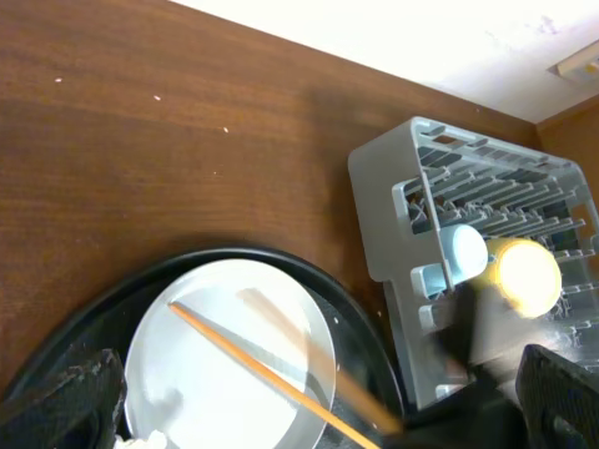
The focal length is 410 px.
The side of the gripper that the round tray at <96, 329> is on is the left.
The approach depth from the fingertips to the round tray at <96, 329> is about 16.0 cm.
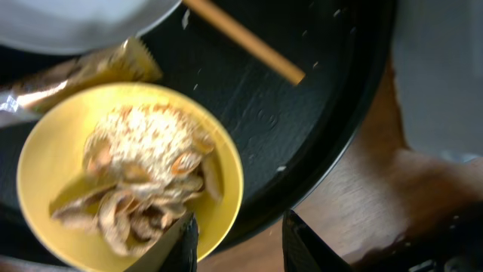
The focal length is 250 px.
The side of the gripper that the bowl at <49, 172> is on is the left.
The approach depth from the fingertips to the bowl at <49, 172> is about 5.0 cm.
